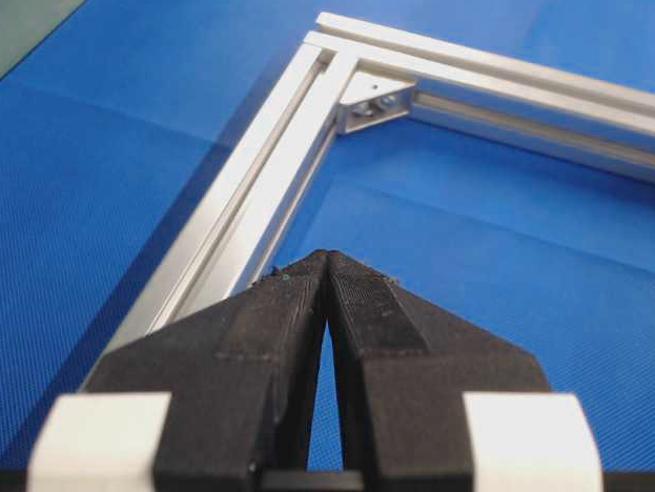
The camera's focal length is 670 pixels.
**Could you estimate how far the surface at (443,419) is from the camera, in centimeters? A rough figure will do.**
The surface at (443,419) sits about 7 cm away.

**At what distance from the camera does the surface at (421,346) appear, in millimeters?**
About 81 mm from the camera.

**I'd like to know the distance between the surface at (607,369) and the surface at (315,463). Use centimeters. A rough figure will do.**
The distance is about 12 cm.

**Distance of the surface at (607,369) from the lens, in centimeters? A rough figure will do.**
I'd say 26 cm.

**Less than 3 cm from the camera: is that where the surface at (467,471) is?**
no

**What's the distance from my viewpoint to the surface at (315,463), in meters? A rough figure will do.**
About 0.23 m from the camera.

